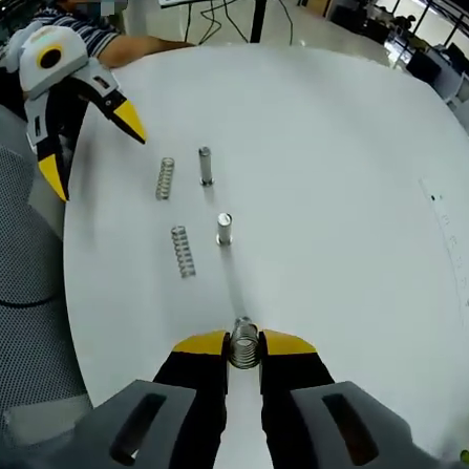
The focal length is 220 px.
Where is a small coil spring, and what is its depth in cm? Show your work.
Pixel: (179, 238)
Endpoints: (176, 226), (188, 276)
Span in the image = √((188 − 176)² + (276 − 226)²) = 51 px
Physical span ≈ 5.6 cm
Distance from the camera = focal length × physical span / span in the image = 220 × 5.6 / 51 = 24.2 cm
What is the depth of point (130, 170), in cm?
25.8
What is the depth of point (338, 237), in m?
0.243
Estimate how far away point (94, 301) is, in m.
0.204
